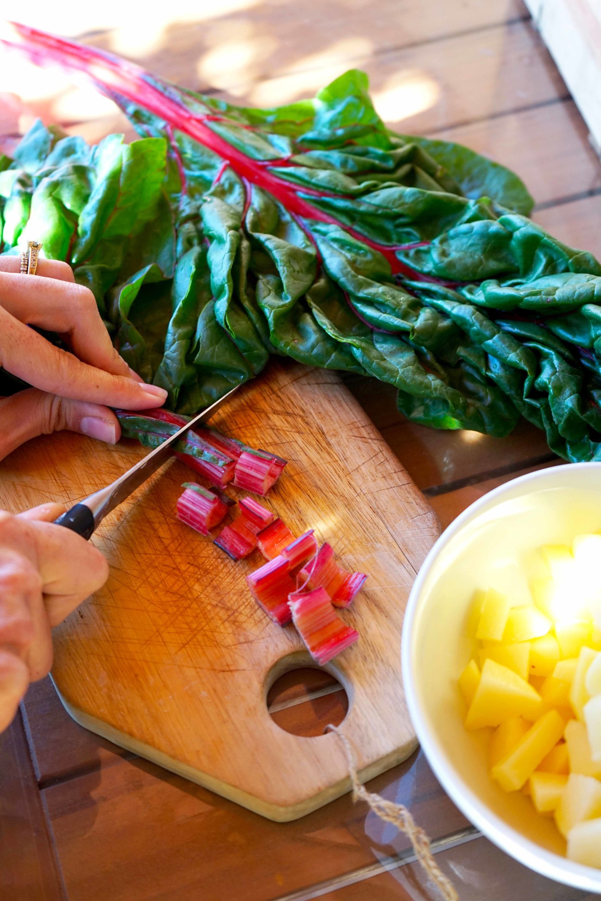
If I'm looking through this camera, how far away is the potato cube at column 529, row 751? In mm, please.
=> 422mm
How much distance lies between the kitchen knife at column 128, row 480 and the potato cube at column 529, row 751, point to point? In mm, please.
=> 205mm
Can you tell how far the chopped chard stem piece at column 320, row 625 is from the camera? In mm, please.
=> 473mm
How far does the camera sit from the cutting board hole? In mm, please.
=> 476mm
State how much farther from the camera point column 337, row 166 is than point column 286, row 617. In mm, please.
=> 116mm
